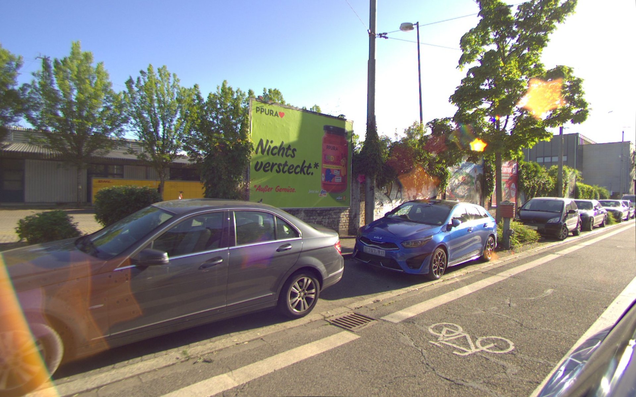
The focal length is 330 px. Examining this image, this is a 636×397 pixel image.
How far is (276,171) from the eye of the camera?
28.0 ft

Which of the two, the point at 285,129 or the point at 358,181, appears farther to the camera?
the point at 358,181

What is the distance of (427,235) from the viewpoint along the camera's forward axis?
605 centimetres

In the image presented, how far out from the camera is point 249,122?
26.1 feet

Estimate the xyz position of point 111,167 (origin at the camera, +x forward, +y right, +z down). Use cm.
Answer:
(2620, -1610, -211)

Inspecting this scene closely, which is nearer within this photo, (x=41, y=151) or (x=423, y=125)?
(x=423, y=125)

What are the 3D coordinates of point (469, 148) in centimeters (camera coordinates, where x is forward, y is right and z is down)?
(1105, 525, -151)

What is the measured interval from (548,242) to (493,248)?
4.55m

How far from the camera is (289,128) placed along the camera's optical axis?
8737 millimetres

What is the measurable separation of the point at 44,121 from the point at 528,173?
93.4 feet

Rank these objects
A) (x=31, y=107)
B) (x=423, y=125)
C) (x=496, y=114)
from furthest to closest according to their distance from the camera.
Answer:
(x=31, y=107), (x=423, y=125), (x=496, y=114)

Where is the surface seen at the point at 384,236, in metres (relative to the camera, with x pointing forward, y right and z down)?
(6.29, 1.36, 0.77)

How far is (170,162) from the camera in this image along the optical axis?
82.4ft

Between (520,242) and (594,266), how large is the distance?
282 centimetres

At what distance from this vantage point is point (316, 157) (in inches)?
371

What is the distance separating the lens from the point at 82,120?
21916mm

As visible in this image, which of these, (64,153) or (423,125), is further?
(64,153)

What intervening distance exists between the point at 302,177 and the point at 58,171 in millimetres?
23592

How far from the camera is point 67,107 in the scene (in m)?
21.2

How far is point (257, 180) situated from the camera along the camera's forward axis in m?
8.21

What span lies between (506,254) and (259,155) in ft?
22.7

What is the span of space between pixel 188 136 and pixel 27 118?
9.75 metres

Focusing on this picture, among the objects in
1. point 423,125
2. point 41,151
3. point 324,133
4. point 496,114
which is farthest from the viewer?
point 41,151
